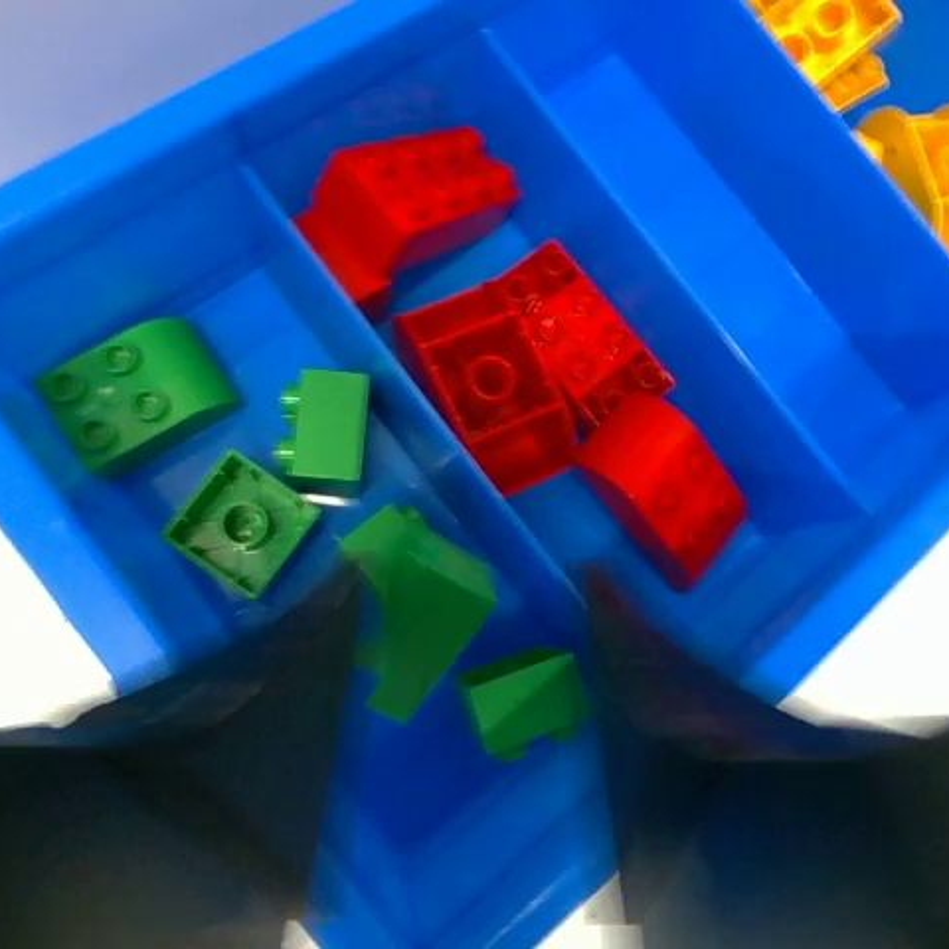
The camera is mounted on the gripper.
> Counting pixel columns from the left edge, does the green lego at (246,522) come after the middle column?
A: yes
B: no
B
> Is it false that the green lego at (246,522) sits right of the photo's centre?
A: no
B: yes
B
